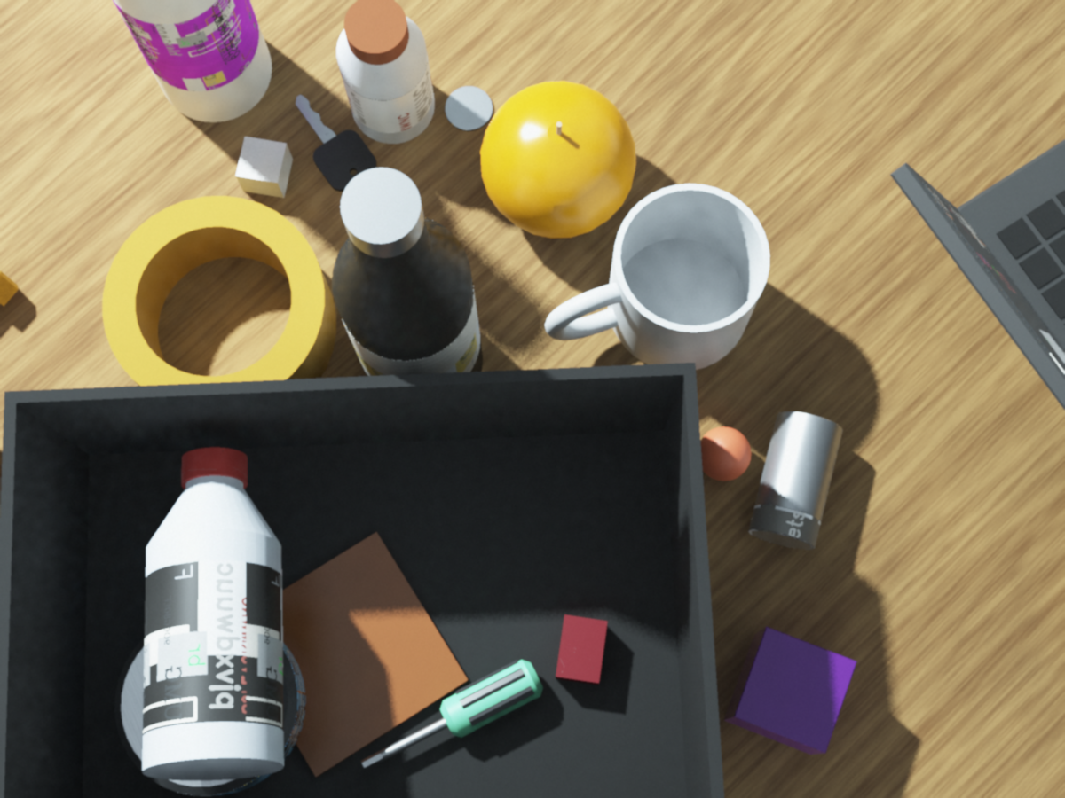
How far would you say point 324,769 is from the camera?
778 mm

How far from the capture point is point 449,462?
817 mm

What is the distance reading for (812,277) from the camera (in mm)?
841

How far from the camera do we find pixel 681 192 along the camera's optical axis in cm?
77.5

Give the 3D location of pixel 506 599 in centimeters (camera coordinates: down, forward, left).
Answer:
(9.9, 80.1, 1.3)

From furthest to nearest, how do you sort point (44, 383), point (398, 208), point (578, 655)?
point (44, 383) → point (578, 655) → point (398, 208)

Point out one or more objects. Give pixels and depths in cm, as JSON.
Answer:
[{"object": "bottle", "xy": [403, 283], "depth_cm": 65.2}, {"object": "ball", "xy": [724, 453], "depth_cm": 79.3}]

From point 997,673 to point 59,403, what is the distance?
46.1cm

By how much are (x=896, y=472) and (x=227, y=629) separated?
341 mm

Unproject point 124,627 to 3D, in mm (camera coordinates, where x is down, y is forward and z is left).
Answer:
(112, 799, 200)

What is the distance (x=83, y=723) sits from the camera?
789 millimetres

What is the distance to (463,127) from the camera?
85.9 cm

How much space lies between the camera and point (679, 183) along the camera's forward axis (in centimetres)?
85.3

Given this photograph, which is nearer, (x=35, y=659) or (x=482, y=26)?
(x=35, y=659)

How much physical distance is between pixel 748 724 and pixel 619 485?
0.442 ft

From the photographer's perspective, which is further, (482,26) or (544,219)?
(482,26)

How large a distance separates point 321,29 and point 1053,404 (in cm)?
43.0

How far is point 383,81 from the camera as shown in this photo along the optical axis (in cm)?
78.9
